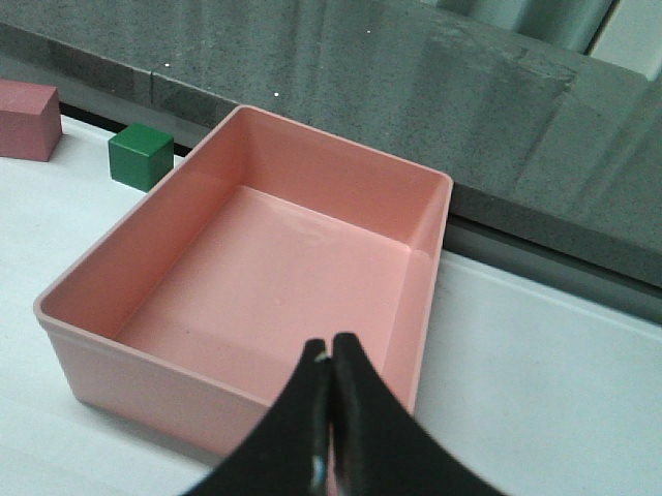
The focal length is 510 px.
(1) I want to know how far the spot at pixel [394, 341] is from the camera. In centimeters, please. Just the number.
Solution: 45.0
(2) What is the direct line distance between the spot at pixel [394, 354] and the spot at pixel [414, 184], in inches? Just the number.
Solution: 7.6
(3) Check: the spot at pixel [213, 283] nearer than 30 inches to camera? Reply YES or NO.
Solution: YES.
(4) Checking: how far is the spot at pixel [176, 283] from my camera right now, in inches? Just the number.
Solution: 18.3
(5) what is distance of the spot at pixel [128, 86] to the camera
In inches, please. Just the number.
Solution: 22.8
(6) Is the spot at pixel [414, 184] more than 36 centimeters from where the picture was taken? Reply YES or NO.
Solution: YES.
